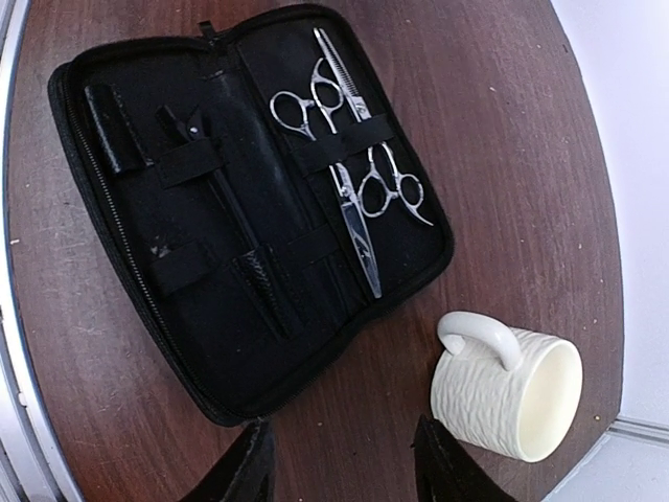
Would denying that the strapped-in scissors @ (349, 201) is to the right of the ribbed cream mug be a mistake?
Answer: no
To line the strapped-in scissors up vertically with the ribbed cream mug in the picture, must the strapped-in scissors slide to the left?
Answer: no
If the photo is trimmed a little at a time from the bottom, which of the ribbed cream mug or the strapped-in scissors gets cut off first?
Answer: the ribbed cream mug
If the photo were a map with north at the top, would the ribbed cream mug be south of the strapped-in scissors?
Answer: yes
